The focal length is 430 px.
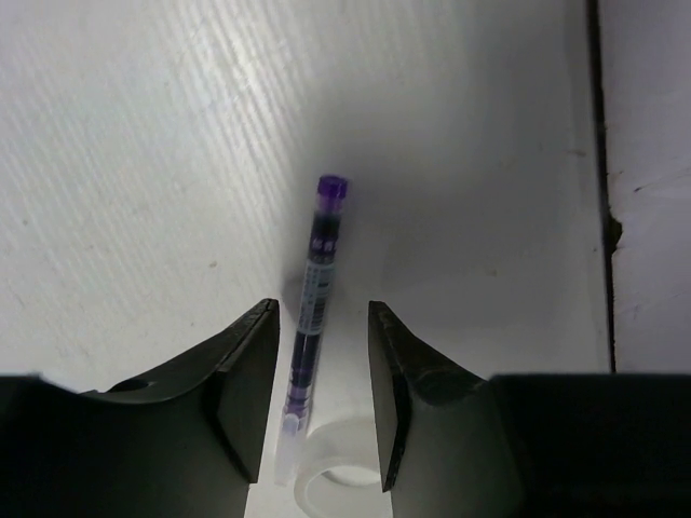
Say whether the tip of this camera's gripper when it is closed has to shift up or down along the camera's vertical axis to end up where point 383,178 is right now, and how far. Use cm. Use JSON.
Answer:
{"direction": "up", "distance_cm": 4.4}

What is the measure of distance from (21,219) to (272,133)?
10.3cm

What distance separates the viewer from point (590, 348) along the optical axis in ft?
0.529

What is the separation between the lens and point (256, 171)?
0.464ft

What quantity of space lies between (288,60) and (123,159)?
0.066 meters

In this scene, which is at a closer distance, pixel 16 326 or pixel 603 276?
pixel 603 276

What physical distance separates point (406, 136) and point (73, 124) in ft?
0.360

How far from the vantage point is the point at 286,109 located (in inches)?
5.19

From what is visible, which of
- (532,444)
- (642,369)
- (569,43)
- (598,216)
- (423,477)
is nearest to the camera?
(532,444)

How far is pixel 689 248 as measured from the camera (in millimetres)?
139

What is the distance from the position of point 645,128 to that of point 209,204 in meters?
0.139

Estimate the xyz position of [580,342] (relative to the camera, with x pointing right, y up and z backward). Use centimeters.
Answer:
(9.3, -3.0, -16.1)

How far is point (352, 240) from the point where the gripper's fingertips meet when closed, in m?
0.027

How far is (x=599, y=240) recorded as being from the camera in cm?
14.2

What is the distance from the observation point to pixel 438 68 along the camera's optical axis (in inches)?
4.85

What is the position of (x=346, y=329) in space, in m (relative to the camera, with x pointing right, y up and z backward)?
(0.003, -0.026, -0.167)

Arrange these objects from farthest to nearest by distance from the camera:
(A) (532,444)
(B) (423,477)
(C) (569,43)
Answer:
(C) (569,43) → (B) (423,477) → (A) (532,444)

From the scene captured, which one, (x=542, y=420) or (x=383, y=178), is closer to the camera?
(x=542, y=420)

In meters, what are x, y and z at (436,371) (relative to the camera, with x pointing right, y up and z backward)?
(0.019, -0.021, -0.083)

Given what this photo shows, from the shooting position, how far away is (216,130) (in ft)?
0.448

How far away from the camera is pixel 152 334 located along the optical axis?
6.91 inches

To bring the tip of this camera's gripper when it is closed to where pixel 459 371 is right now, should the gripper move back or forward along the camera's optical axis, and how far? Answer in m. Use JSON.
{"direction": "back", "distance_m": 0.066}

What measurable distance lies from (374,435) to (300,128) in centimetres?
13.6

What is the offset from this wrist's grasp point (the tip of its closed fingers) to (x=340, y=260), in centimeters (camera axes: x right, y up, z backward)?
(0.7, 1.8, -0.4)

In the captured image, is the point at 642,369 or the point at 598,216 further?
the point at 642,369

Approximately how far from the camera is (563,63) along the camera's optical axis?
120 millimetres

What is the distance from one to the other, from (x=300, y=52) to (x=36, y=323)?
0.156 meters
